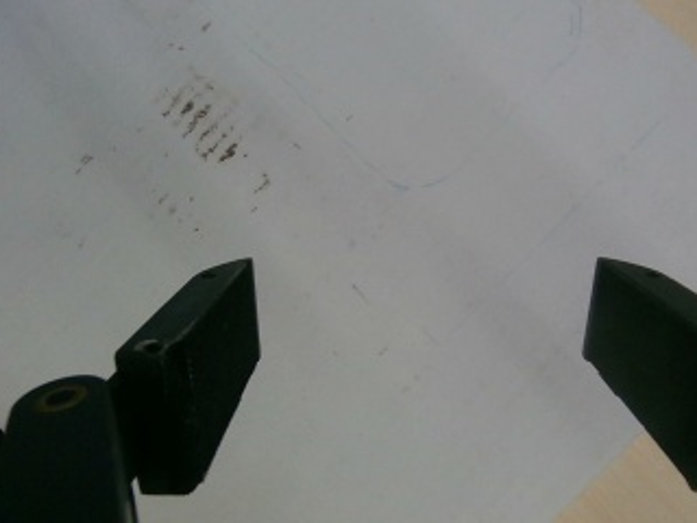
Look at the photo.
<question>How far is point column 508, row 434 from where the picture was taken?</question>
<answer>28.3 centimeters</answer>
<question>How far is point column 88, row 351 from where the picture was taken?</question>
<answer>32.9 centimeters</answer>
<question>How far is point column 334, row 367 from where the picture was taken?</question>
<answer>30.3 centimeters</answer>
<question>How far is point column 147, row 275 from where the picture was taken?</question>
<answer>32.8 centimeters</answer>
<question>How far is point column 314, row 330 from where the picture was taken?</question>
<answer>30.8 centimeters</answer>
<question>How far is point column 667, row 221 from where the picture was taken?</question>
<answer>28.2 centimeters</answer>
